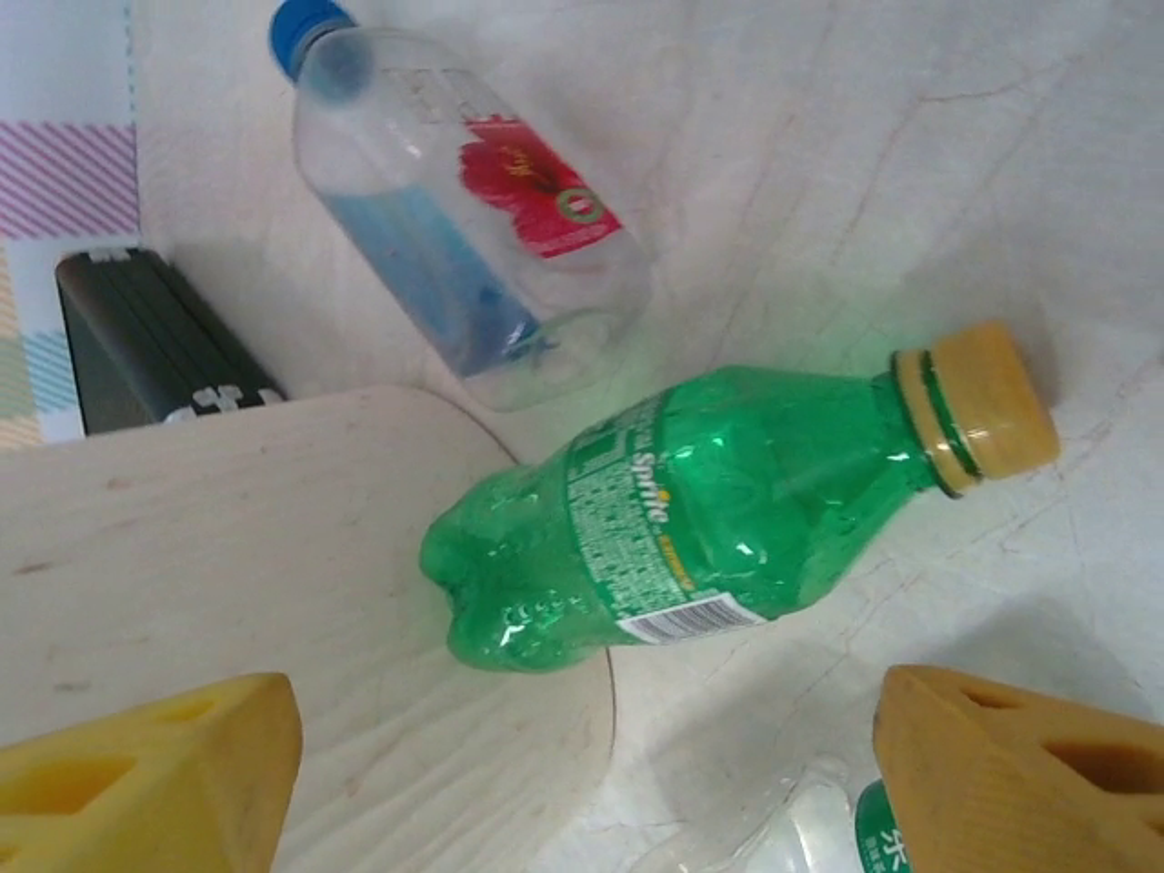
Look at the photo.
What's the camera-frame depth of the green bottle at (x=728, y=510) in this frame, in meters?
0.148 meters

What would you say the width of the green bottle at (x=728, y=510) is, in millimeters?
56 millimeters

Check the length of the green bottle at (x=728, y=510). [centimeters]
15.2 centimeters

